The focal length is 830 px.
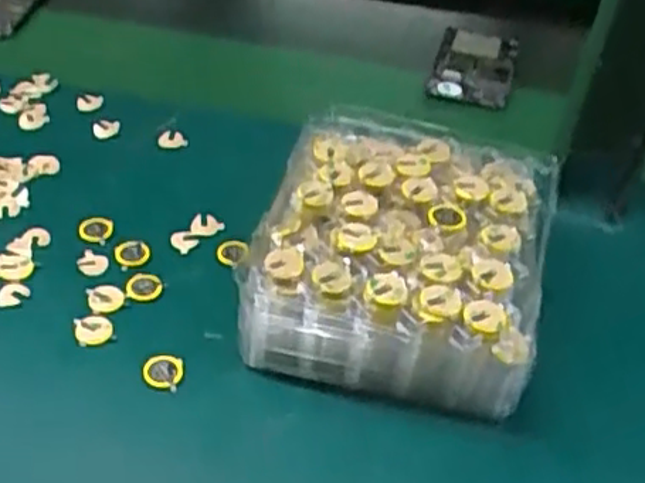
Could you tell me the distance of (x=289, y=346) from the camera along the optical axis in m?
0.432

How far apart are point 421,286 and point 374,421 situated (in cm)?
7.0

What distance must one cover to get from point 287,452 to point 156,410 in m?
0.072

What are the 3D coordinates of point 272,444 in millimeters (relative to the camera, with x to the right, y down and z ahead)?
(-24, 98, 405)

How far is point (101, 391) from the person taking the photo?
0.427m

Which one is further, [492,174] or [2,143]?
[2,143]

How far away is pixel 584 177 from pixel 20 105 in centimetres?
39.7

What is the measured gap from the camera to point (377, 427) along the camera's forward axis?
0.410m

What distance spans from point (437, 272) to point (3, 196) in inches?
11.31

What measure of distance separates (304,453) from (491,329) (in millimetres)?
107

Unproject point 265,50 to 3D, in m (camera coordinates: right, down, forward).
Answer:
(-0.051, -0.170, 0.730)

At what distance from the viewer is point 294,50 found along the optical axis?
30.49 inches

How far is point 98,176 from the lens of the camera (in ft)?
1.832

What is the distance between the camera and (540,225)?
477mm

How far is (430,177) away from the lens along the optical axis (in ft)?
1.600

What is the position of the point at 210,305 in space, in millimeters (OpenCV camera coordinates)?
(-64, 36, 471)

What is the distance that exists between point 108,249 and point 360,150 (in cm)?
16.6

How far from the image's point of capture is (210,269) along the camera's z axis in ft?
1.642

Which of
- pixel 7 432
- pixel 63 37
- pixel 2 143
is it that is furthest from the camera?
pixel 63 37

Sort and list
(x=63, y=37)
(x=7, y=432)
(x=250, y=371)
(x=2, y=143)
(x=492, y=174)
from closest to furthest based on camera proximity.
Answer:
(x=7, y=432) < (x=250, y=371) < (x=492, y=174) < (x=2, y=143) < (x=63, y=37)

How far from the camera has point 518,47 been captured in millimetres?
749

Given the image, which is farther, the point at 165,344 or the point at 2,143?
the point at 2,143

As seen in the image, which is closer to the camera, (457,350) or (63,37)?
(457,350)
